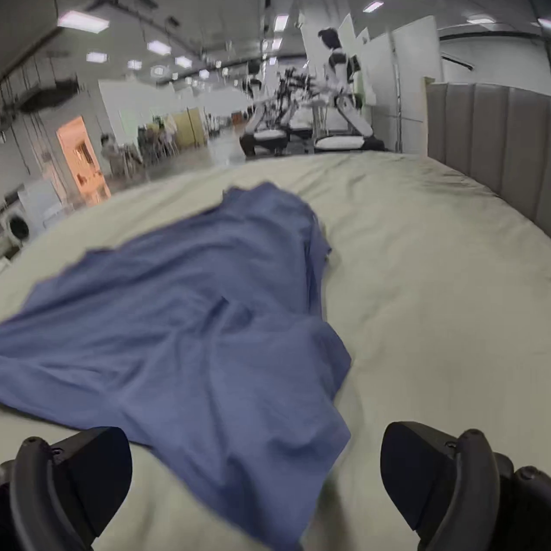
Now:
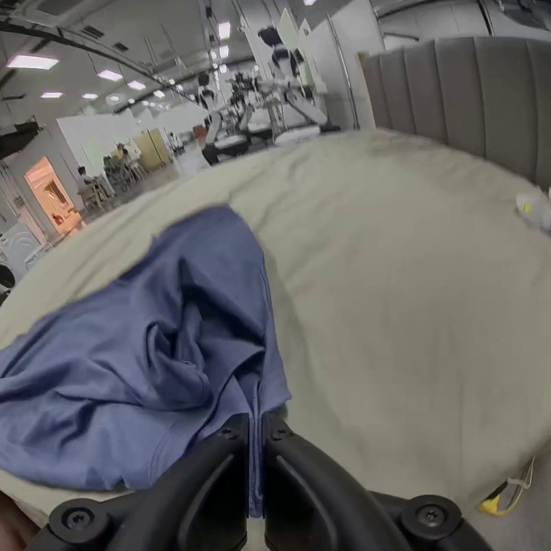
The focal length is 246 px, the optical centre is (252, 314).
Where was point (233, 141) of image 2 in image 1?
[272, 135]
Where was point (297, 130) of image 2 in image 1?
[339, 137]
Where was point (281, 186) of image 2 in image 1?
[339, 205]
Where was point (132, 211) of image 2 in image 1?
[164, 191]
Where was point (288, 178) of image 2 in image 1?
[346, 196]
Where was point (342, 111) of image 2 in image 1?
[387, 127]
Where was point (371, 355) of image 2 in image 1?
hidden
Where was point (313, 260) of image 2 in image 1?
[384, 314]
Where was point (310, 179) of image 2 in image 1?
[371, 204]
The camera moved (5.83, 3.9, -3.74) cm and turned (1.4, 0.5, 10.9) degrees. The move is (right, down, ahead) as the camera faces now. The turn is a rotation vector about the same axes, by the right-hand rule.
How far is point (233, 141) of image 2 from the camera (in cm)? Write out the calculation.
Match in image 1: (272, 135)
Lens distortion: too large to triangulate
Depth by eye ≈ 317.5 cm
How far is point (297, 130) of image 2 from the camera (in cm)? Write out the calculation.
Match in image 1: (339, 137)
Lens distortion: too large to triangulate
Depth by eye ≈ 203.3 cm
